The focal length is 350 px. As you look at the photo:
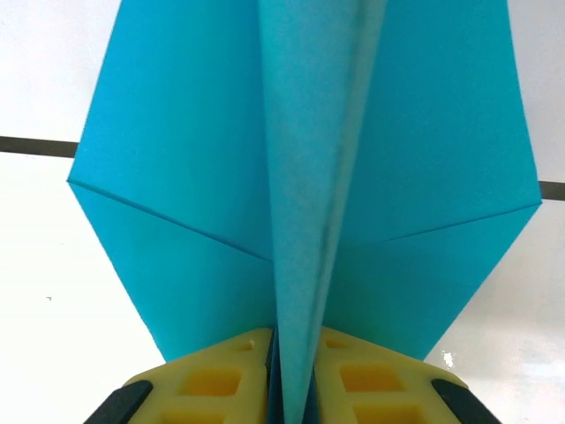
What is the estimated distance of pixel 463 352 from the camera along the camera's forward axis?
0.296ft

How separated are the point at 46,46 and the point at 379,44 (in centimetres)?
7.6

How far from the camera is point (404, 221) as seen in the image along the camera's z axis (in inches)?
3.10

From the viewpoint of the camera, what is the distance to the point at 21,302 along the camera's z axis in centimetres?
10.0

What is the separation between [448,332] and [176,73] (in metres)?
0.090

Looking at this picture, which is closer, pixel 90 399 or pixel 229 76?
pixel 229 76

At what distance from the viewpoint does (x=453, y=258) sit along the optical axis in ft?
0.267

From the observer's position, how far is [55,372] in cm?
10.5

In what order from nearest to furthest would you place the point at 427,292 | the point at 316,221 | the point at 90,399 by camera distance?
the point at 316,221 < the point at 427,292 < the point at 90,399

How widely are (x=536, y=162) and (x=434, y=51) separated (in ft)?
0.112

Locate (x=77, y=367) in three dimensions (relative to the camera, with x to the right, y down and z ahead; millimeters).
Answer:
(-62, 46, 104)

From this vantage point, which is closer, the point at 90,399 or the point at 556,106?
the point at 556,106

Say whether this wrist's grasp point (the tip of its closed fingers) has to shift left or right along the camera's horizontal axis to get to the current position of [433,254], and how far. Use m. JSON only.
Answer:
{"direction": "right", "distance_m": 0.033}

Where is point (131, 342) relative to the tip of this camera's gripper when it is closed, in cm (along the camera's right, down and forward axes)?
(-4.5, 0.2, 0.7)

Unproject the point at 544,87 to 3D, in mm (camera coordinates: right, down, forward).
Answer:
(56, -27, 73)

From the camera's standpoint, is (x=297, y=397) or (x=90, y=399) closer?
(x=297, y=397)

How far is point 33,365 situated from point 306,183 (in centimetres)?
10.4

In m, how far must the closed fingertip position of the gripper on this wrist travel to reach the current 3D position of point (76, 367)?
0.066

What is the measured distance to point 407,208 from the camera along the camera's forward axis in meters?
0.078

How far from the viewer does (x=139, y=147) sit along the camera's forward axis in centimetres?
7.7

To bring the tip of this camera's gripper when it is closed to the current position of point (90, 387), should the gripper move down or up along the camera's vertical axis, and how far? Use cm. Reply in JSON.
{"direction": "down", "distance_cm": 1.8}

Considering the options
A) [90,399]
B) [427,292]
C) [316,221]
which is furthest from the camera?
[90,399]

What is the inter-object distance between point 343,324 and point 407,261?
2.2cm

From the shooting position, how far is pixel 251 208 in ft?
0.259

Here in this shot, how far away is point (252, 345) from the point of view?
0.077 metres

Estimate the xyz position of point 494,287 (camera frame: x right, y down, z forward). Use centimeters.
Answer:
(5.2, 1.8, 8.5)

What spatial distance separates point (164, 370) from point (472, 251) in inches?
2.85
